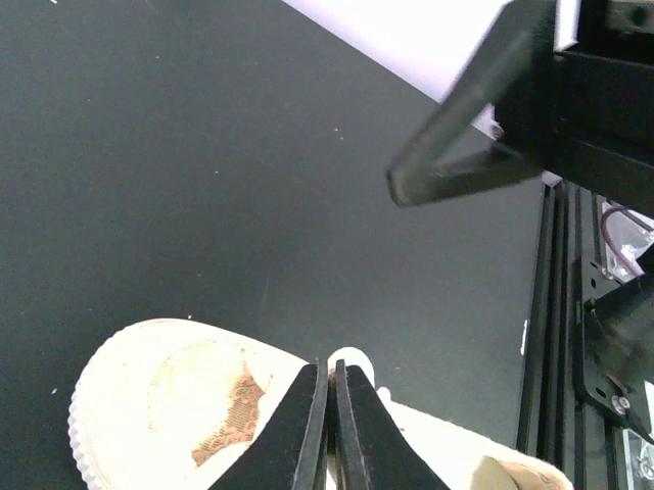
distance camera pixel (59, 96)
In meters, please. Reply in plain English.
Measured from the camera, pixel (59, 96) is 0.323 meters away.

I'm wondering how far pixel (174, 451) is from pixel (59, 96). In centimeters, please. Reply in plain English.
The Euclidean distance from pixel (59, 96) to pixel (174, 451) measures 30.3 centimeters.

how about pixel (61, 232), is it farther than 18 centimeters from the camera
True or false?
True

